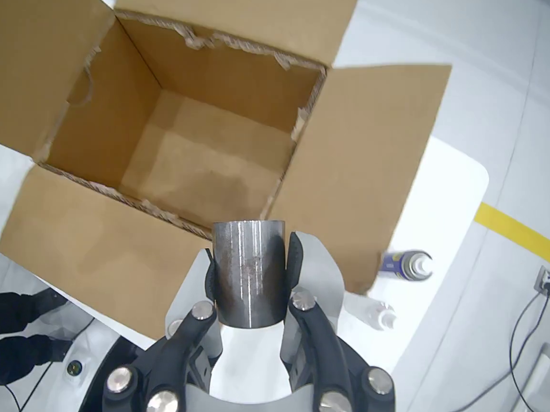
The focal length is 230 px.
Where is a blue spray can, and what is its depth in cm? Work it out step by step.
Position in the image: (405, 264)
Opposite edges: (405, 250), (405, 280)
Size in pixels = 280 − 250 = 30 px
Actual size ≈ 4.1 cm
Depth = focal length × actual size ÷ size in pixels = 230 × 4.1 ÷ 30 = 31.4 cm
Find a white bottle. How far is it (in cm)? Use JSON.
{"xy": [379, 312], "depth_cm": 29.0}
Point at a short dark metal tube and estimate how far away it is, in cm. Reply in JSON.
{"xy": [248, 269], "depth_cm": 10.2}
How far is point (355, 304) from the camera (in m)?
0.366
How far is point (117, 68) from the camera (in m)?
0.327
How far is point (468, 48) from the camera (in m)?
1.046
